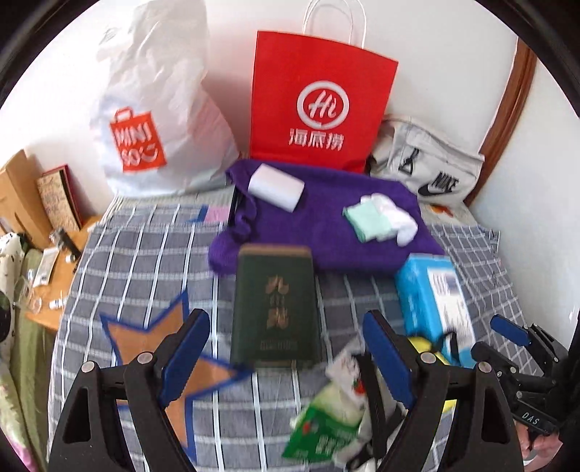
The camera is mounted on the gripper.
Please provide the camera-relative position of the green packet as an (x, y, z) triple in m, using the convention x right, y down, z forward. 0.036, 0.155, 0.149
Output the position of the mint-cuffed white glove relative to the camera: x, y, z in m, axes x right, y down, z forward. 0.155, -0.056, 0.339
